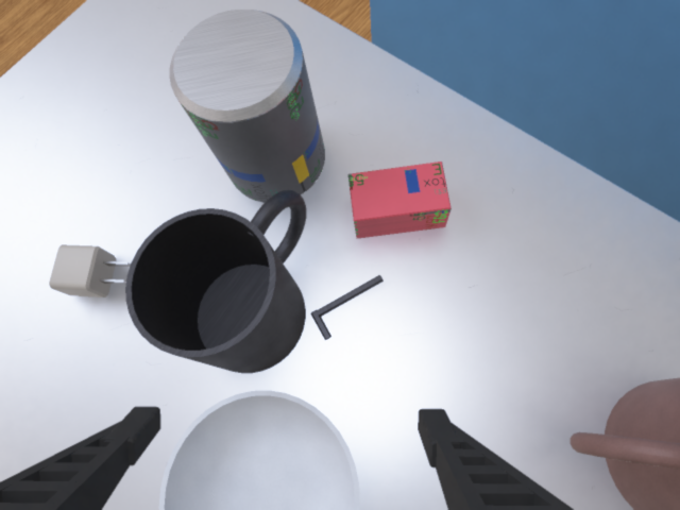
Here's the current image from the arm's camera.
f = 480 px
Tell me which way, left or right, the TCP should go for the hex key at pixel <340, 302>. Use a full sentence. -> The hex key at pixel <340, 302> is positioned to the gripper's right.
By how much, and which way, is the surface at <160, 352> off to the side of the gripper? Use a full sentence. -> The left/right gap between the gripper fingers and the surface at <160, 352> measures 10.5 cm left.
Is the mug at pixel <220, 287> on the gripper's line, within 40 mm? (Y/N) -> N
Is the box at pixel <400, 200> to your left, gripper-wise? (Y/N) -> N
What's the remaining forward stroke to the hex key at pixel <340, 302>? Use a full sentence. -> Only counting the approach direction, the hex key at pixel <340, 302> is forward of the fingertip plane by 18.1 cm.
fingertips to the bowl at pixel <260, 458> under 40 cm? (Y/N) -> Y
